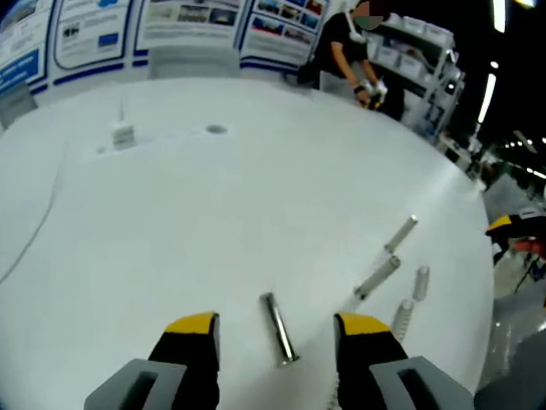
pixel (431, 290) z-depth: 8.2 in
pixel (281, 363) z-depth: 4.9 in
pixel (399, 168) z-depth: 20.0 in
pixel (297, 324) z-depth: 6.0 in
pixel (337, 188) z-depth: 12.7 in
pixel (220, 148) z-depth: 12.8 in
